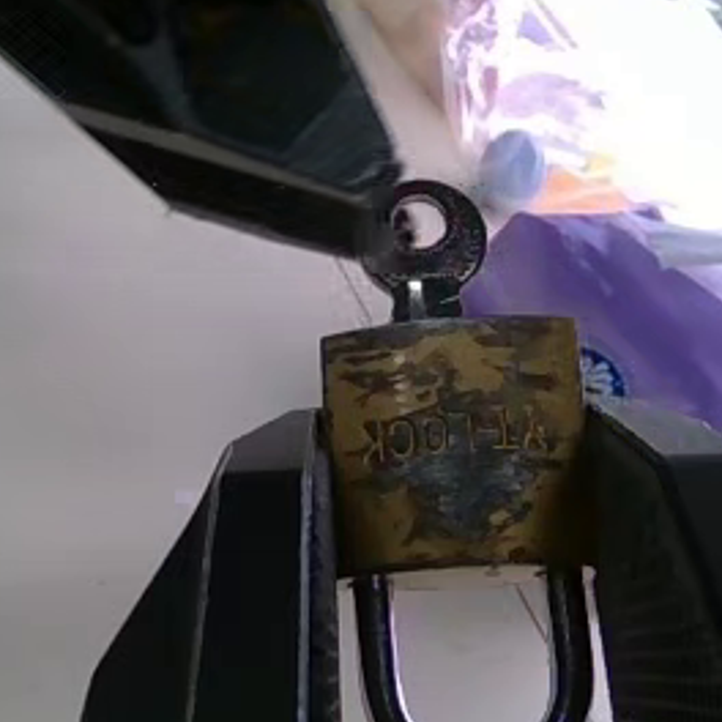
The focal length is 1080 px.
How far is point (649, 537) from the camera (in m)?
0.078
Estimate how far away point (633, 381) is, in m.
0.317
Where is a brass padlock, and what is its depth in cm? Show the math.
Location: (452, 411)
Endpoints: (448, 318), (461, 564)
Size in pixels = √((461 - 448)² + (564 - 318)²) = 246 px
Real size ≈ 2.1 cm
Distance = focal length · real size / size in pixels = 1080 · 2.1 / 246 = 9.2 cm
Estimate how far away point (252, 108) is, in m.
0.093
